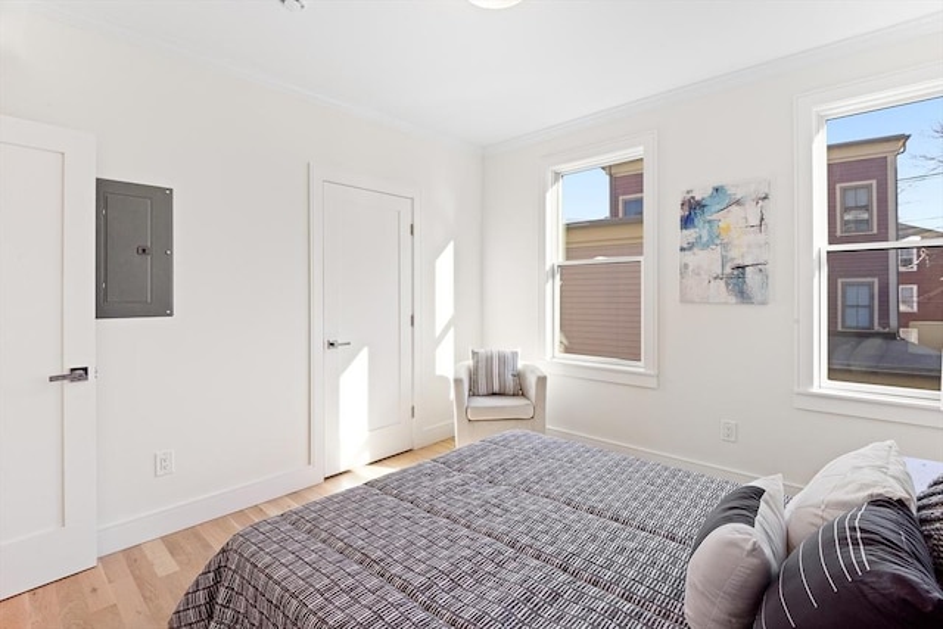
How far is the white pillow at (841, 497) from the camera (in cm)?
111.9
